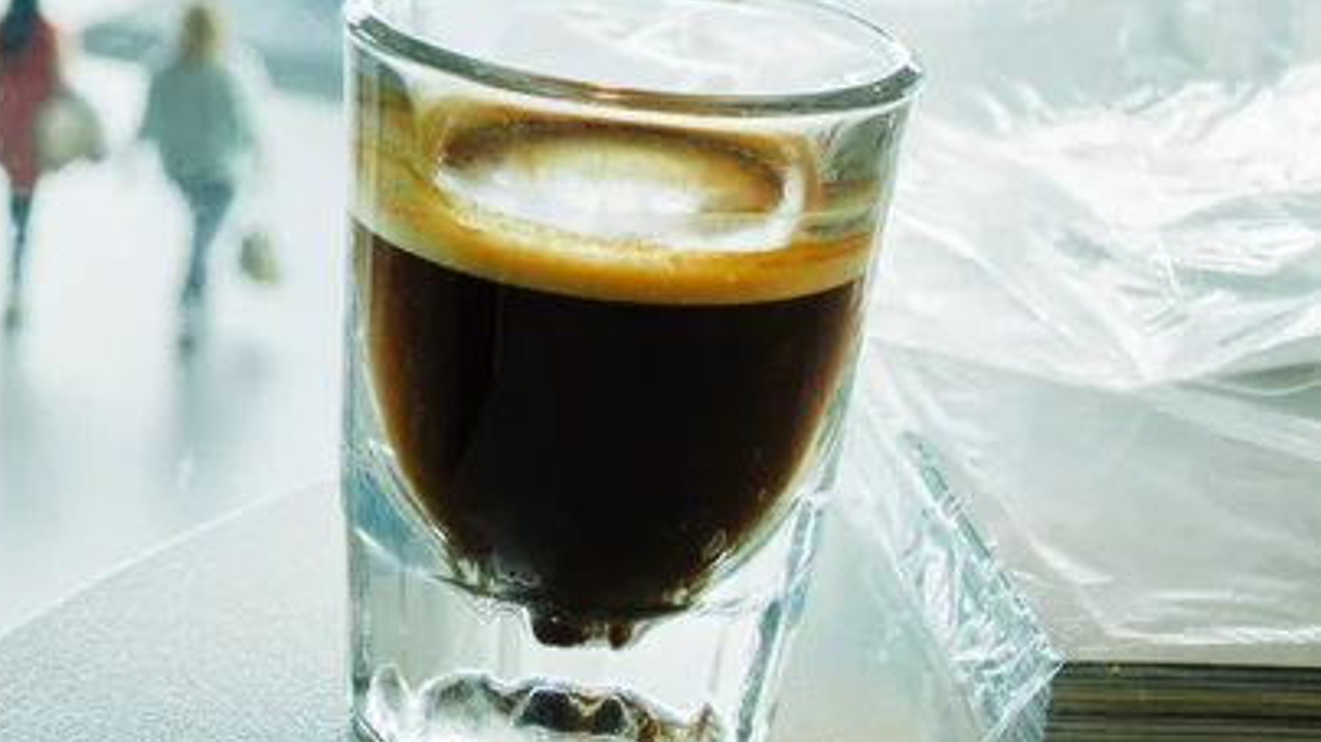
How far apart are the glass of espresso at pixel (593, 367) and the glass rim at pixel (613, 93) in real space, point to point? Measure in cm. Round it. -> About 3 cm, straight-line.
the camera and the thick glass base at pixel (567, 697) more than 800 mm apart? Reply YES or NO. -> NO
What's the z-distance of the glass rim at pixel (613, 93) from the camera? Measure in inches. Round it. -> The depth is 17 in.
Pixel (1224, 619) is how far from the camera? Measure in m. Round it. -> 0.47 m from the camera.
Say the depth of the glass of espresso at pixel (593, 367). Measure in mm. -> Its depth is about 436 mm.
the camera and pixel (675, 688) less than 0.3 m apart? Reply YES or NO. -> NO
